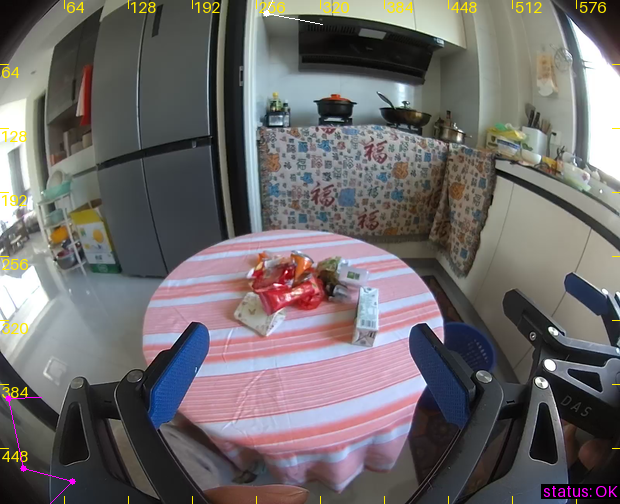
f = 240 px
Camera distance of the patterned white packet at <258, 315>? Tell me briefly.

Approximately 0.433 meters.

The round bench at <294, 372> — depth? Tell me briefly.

0.357 meters.

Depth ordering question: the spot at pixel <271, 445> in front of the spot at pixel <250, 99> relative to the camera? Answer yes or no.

yes

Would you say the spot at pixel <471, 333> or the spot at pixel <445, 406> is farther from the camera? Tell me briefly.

The spot at pixel <471, 333>, by depth.

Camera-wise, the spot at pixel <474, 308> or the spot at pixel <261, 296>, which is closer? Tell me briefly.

The spot at pixel <261, 296> is nearer.

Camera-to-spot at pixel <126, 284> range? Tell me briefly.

About 1.387 meters from the camera.

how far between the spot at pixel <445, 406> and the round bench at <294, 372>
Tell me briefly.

roughly 0.327 meters

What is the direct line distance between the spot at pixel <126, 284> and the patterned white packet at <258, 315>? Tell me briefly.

~1.582 meters

